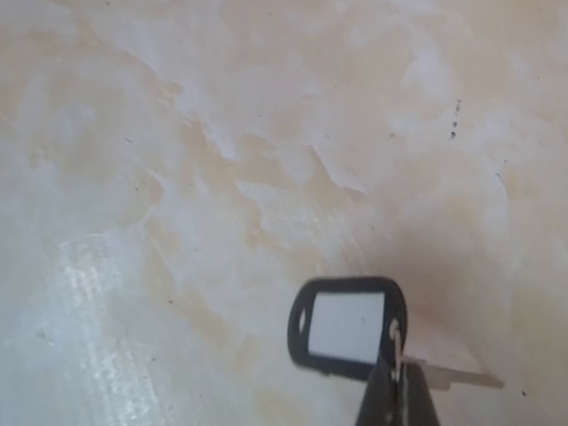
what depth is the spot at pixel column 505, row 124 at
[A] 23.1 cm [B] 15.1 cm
[B] 15.1 cm
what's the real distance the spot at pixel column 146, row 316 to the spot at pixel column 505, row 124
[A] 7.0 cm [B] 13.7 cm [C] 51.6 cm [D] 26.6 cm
[B] 13.7 cm
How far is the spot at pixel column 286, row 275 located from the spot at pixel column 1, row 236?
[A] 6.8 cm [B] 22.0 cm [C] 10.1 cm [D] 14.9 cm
[C] 10.1 cm
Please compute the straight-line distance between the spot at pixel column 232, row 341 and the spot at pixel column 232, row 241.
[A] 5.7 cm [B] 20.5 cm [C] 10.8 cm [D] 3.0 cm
[D] 3.0 cm
